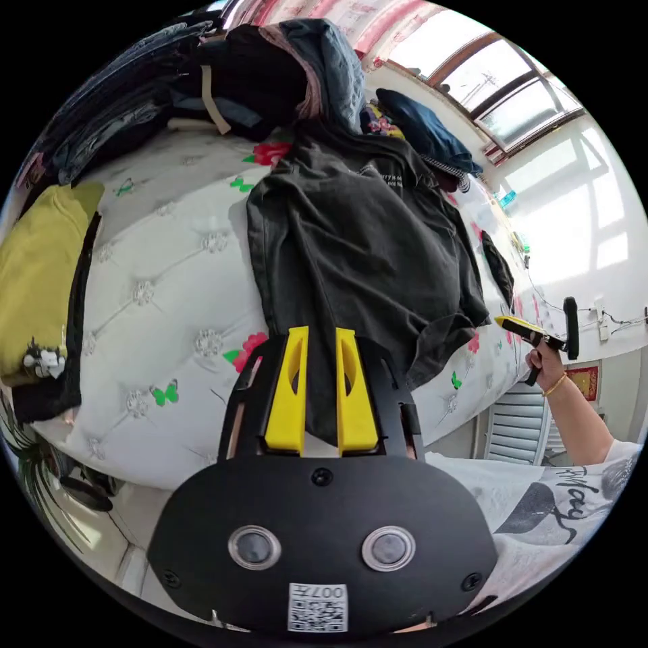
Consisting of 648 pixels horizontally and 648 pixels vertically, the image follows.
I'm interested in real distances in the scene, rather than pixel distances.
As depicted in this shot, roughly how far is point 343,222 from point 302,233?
68 millimetres

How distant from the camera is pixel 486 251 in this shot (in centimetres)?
54.7

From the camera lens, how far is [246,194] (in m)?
0.256

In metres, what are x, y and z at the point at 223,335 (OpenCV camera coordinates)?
(-0.123, 0.008, 0.209)

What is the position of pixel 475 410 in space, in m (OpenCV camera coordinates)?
(0.360, 0.194, 0.348)

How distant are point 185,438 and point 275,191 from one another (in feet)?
1.258

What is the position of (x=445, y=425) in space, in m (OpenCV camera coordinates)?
(0.231, 0.187, 0.298)

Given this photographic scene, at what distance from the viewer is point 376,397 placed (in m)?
0.076

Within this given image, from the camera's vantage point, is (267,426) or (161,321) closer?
(267,426)

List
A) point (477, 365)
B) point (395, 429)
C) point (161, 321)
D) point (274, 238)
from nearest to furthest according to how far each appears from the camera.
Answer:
point (395, 429)
point (161, 321)
point (274, 238)
point (477, 365)

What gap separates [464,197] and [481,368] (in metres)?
0.858

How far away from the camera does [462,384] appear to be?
0.331 meters

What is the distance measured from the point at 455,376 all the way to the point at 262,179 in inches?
20.30

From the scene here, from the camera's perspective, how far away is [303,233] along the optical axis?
0.849 ft

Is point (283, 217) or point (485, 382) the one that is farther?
point (485, 382)

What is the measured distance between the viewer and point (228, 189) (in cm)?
24.6

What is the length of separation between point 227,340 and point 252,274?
9.3cm

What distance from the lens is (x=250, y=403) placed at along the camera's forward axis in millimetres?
73

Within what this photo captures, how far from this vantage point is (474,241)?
0.535m

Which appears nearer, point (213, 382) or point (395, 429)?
point (395, 429)

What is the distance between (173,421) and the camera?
16.2 cm

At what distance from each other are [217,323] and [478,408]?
568 mm

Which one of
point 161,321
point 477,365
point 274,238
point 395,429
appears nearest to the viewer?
point 395,429
